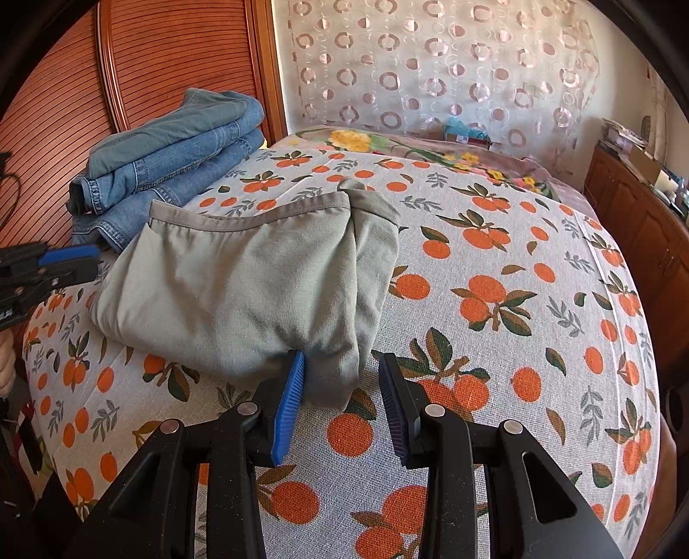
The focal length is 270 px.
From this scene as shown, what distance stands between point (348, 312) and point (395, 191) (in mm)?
171

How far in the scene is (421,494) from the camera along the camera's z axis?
8.7 centimetres

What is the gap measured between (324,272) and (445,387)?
8.5cm

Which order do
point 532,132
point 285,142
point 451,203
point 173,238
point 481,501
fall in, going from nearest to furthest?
point 481,501, point 173,238, point 451,203, point 285,142, point 532,132

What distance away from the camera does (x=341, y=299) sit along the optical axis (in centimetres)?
12.6

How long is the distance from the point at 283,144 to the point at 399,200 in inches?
39.86

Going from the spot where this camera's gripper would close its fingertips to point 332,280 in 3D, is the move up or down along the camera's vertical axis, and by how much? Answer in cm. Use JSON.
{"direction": "up", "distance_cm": 4.3}

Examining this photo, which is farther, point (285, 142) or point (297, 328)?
point (285, 142)

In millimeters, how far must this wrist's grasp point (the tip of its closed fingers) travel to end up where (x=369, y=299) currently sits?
39

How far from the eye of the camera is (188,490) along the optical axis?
0.050 m

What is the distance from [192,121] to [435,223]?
0.290m

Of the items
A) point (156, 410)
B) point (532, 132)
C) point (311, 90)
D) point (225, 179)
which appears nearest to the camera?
point (156, 410)

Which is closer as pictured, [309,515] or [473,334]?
[309,515]

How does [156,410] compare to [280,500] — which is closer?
[280,500]

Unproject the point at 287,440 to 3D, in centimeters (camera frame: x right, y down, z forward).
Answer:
(-1.8, 4.8, 7.6)

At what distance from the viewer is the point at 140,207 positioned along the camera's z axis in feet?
0.716

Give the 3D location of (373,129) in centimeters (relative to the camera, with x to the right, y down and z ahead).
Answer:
(23.7, -124.7, 173.9)

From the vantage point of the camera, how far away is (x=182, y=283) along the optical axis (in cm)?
14.6

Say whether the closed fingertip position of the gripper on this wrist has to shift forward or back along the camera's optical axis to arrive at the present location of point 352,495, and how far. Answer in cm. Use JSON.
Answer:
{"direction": "back", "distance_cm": 3.9}

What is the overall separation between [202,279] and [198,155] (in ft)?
0.714

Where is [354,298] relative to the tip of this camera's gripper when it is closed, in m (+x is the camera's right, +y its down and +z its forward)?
(0.005, -0.034, 0.002)

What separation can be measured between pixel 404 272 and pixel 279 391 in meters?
0.117

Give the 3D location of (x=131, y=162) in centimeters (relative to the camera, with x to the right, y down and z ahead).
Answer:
(-23.0, -14.3, 19.5)

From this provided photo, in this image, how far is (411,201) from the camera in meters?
0.234

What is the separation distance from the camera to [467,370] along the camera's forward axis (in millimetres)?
125

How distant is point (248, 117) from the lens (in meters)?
0.284

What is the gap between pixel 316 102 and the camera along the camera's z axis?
1.702 metres
